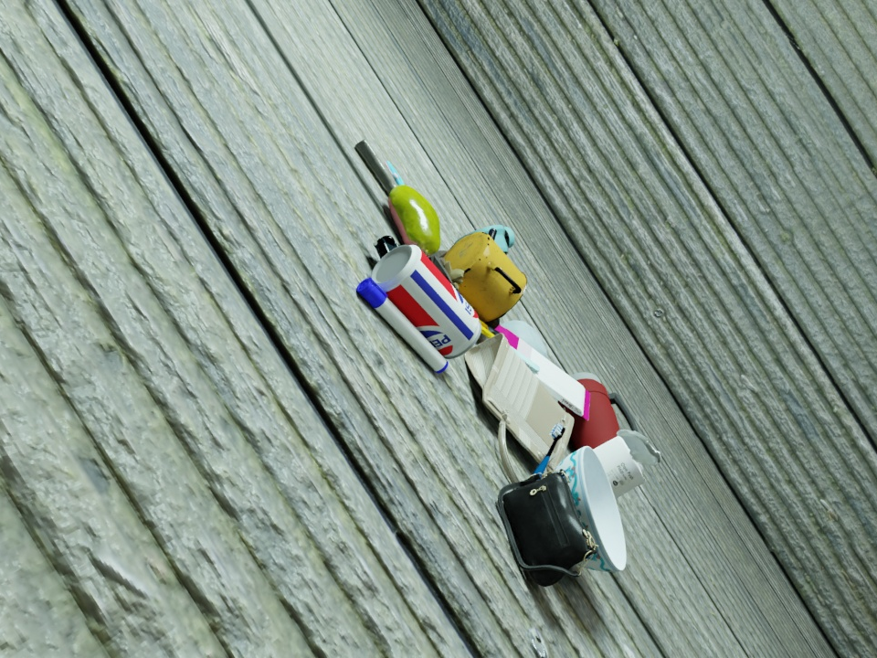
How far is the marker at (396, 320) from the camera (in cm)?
92.4
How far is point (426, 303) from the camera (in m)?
0.92
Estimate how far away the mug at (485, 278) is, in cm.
120.1
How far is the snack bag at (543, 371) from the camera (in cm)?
128.8
